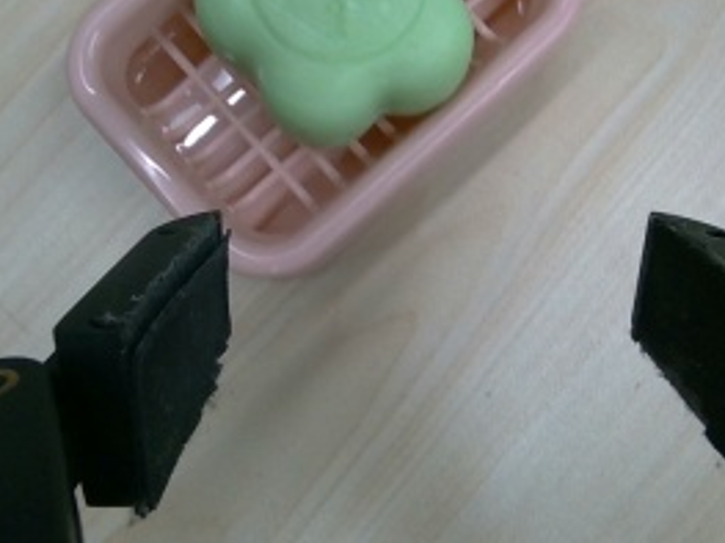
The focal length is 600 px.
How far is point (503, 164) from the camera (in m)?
0.182
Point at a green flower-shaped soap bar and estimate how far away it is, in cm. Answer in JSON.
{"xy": [329, 4], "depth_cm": 12.9}
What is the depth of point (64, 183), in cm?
17.7
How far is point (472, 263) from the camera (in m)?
0.180
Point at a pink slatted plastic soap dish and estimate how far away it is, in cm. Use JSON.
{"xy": [166, 100], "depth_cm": 16.1}
